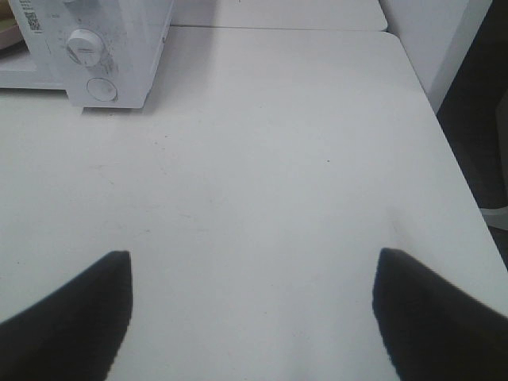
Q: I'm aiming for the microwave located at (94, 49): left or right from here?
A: Left.
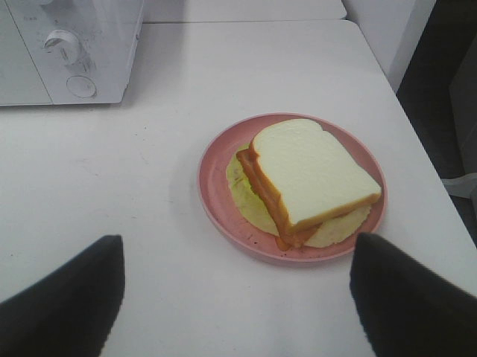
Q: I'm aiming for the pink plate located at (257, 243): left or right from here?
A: Right.
